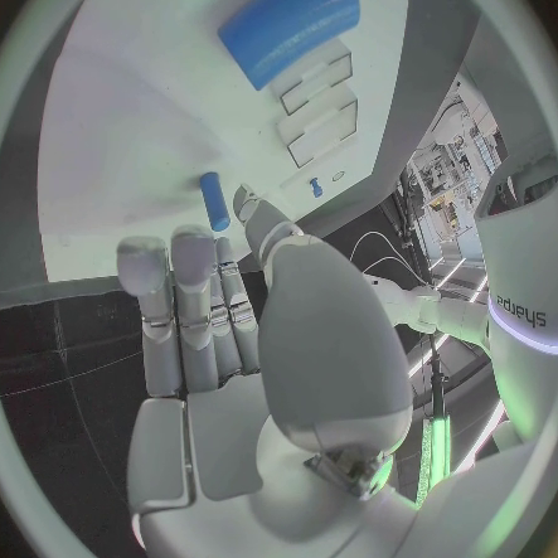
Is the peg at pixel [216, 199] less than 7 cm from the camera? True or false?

false

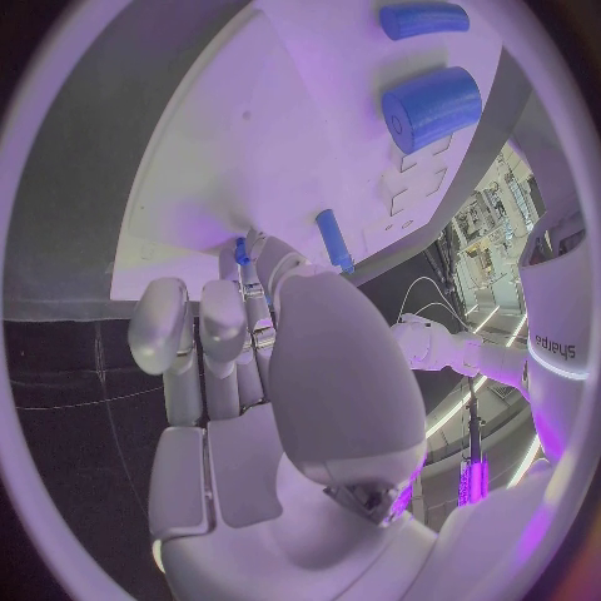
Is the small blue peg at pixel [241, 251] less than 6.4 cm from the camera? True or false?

false

